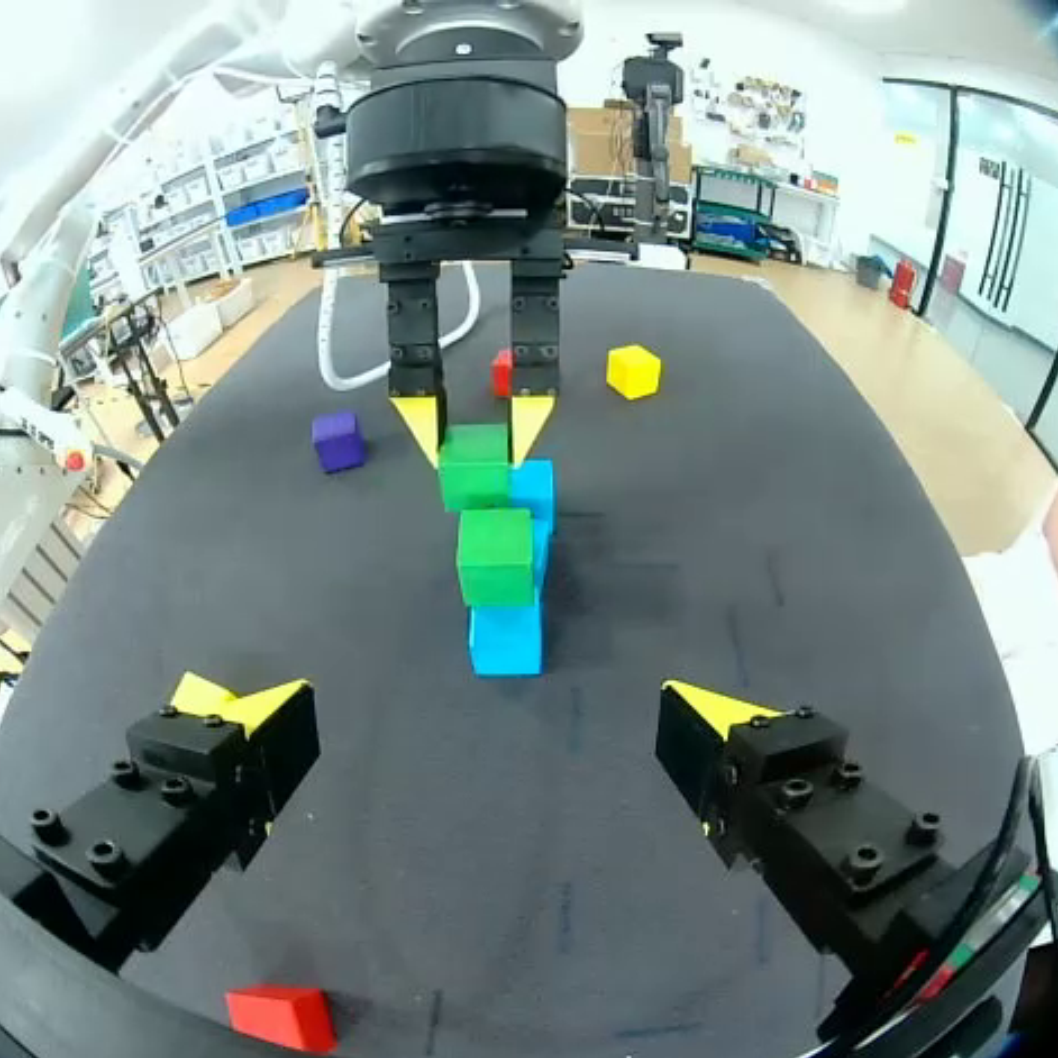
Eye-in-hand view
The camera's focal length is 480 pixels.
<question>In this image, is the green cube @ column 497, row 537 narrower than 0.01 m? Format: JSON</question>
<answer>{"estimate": false}</answer>
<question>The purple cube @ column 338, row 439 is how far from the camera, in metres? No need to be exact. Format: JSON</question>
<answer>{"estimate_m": 0.30}</answer>
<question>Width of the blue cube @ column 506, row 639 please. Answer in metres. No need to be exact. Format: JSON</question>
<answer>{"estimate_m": 0.03}</answer>
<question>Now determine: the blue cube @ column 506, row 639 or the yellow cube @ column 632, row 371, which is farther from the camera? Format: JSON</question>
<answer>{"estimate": "yellow cube"}</answer>
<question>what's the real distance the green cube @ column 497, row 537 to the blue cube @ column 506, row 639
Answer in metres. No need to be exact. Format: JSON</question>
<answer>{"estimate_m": 0.04}</answer>
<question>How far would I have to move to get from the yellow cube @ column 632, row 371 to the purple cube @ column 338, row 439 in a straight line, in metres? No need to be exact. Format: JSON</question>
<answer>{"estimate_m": 0.22}</answer>
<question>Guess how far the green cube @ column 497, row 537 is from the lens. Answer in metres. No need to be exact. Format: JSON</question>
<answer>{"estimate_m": 0.19}</answer>
